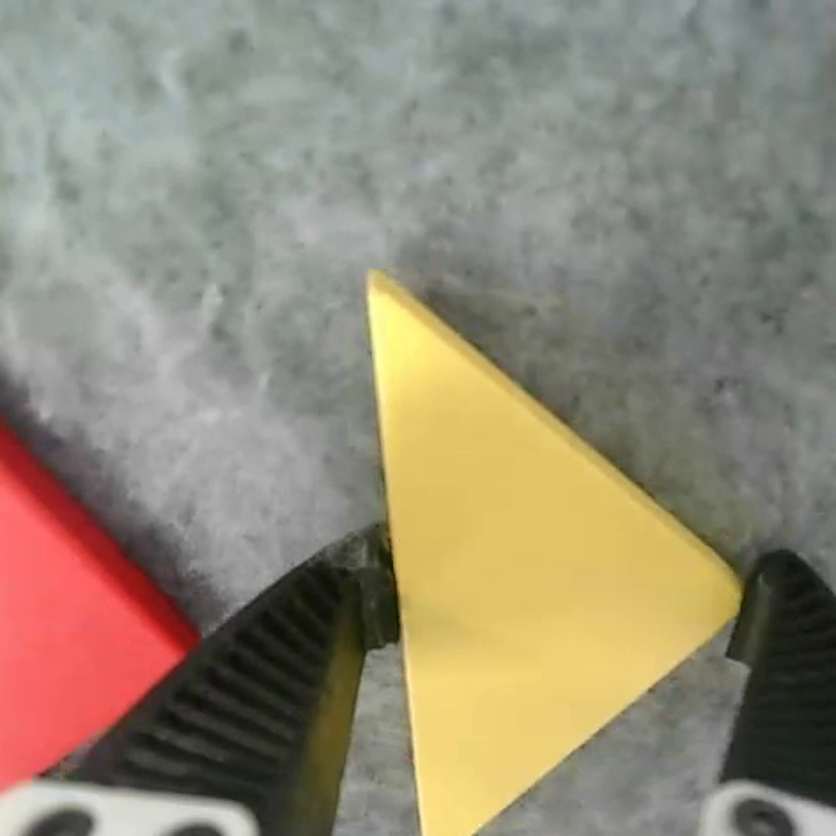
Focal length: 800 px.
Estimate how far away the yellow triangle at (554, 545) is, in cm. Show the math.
Real size: about 3.9 cm
Endpoints: (395, 562), (690, 532)
Apparent size = sqrt((690 - 395)^2 + (562 - 532)^2) = 297 px
Depth = focal length * real size / apparent size = 800 * 3.9 / 297 = 10.5 cm
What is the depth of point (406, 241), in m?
0.096
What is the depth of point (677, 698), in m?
0.125
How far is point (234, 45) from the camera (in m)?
0.088
